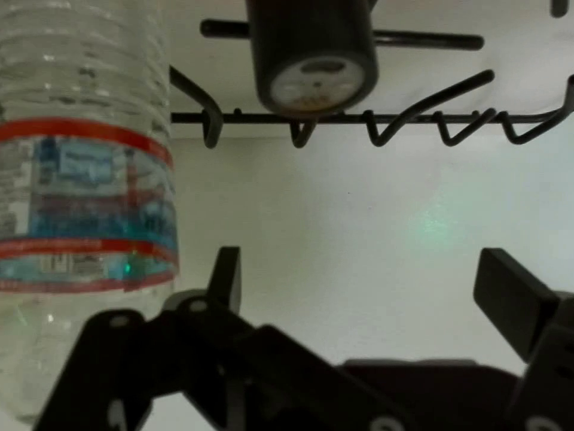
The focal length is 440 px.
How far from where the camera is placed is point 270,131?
334 mm

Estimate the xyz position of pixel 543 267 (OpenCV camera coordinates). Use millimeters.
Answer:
(218, 45, 379)

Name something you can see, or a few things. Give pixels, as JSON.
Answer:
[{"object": "clear water bottle", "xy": [69, 204]}]

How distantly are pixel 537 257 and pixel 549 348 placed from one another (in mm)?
329

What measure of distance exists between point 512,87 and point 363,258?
0.160 meters

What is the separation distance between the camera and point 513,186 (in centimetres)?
39.2

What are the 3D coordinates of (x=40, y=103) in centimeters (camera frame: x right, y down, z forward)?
(-7.0, -3.2, 12.4)

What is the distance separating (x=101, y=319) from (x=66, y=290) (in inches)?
0.76

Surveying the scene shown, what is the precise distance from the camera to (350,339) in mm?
332

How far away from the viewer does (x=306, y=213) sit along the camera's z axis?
1.134 ft

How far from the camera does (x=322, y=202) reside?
351 mm

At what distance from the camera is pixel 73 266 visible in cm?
11.6

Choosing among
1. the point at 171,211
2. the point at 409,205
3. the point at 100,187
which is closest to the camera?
the point at 100,187

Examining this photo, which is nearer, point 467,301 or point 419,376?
point 419,376

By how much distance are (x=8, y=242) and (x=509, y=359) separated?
360mm

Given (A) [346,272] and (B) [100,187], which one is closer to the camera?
(B) [100,187]

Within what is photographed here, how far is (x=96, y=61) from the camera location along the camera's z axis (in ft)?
0.440

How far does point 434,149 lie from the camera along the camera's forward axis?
38.3cm
